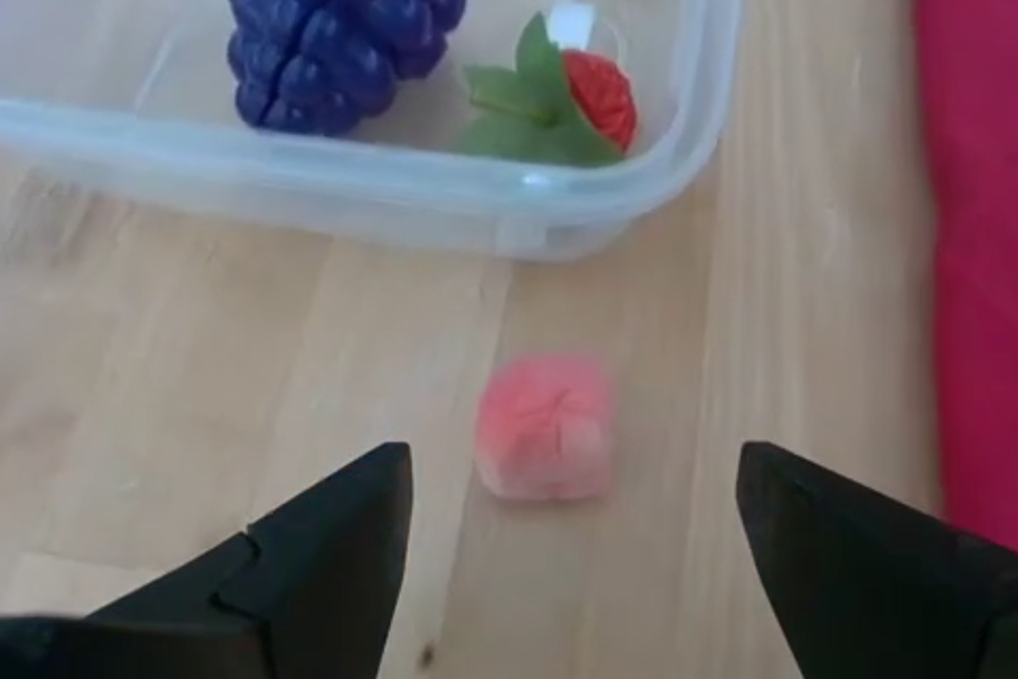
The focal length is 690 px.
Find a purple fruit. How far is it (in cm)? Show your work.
Pixel: (344, 28)
Edge pixels: (229, 51), (444, 51)
Span in pixels = 444 - 229 = 215 px
Real span: about 5.0 cm
Depth = focal length * real span / span in pixels = 690 * 5.0 / 215 = 16.0 cm
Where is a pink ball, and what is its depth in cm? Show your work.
Pixel: (543, 434)
Edge pixels: (544, 357), (544, 498)
Span in pixels = 498 - 357 = 141 px
Real span: about 2.8 cm
Depth = focal length * real span / span in pixels = 690 * 2.8 / 141 = 13.7 cm
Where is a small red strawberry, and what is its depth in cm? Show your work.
Pixel: (600, 84)
Edge pixels: (577, 51), (633, 140)
Span in pixels = sqrt((633 - 577)^2 + (140 - 51)^2) = 105 px
Real span: about 2.3 cm
Depth = focal length * real span / span in pixels = 690 * 2.3 / 105 = 15.1 cm
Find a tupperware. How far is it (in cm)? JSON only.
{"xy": [50, 60], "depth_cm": 20.0}
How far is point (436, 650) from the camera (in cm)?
13.7
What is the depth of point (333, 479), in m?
0.09
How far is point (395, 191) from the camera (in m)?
0.12
